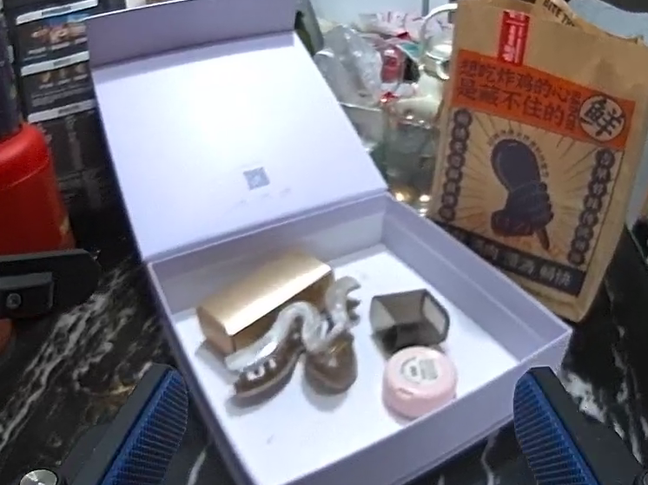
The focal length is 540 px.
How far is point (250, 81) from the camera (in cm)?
49.5
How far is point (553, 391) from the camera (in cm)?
10.3
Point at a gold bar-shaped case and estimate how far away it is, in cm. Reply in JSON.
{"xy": [262, 304], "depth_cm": 37.1}
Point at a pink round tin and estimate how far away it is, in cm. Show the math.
Location: (419, 382)
Edges: (382, 383), (457, 383)
Apparent span = 457 - 382 = 75 px
True span: about 4.8 cm
Depth = focal length * true span / apparent span = 540 * 4.8 / 75 = 34.6 cm
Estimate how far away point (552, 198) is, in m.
0.379
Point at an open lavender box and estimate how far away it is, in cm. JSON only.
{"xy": [527, 321], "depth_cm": 35.5}
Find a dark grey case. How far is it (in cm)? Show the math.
Location: (406, 317)
Edges: (371, 326), (448, 315)
Apparent span = sqrt((448 - 371)^2 + (326 - 315)^2) = 78 px
True span: about 5.6 cm
Depth = focal length * true span / apparent span = 540 * 5.6 / 78 = 38.8 cm
